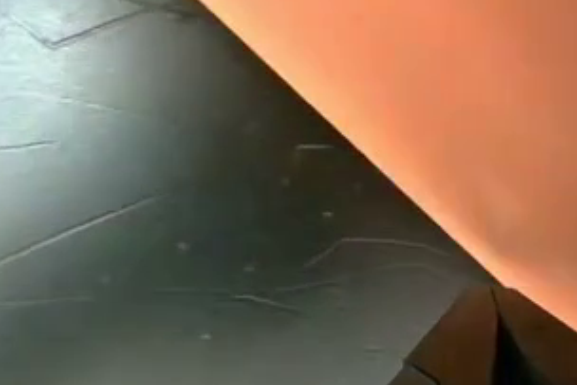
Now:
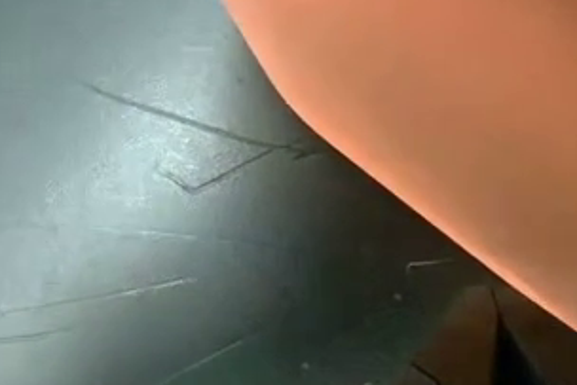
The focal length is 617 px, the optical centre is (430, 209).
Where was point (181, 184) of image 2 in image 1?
[37, 37]
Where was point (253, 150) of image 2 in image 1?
[124, 7]
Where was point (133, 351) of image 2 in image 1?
out of view
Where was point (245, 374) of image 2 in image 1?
[114, 251]
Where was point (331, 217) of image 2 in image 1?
[214, 89]
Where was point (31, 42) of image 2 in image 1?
out of view
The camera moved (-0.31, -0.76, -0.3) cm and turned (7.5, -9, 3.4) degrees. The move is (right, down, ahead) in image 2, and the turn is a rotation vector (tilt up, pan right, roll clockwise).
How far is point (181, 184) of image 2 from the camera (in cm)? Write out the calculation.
Same point in image 1: (37, 37)
Lens distortion: small
Without the rotation = (37, 37) rotated by (-7.5, 9, -3.4) degrees = (163, 150)
Disparity in y = 150 − 184 = -34 px
Pixels from centre = 150 − 209 = -59 px
Depth = (focal length × move down − pixels from centre × move ahead) / disparity = (617 × (-0.76) − (-59) × (-0.3)) / (-34) = (-468.92 − 17.7) / (-34) = -486.62 / (-34) = 14.3 cm
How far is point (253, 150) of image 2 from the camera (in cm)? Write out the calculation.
Same point in image 1: (124, 7)
Lens distortion: small
Without the rotation = (124, 7) rotated by (-7.5, 9, -3.4) degrees = (236, 117)
Disparity in y = 117 − 150 = -33 px
Pixels from centre = 117 − 209 = -92 px
Depth = (focal length × move down − pixels from centre × move ahead) / disparity = (617 × (-0.76) − (-92) × (-0.3)) / (-33) = (-468.92 − 27.6) / (-33) = -496.52 / (-33) = 15.0 cm
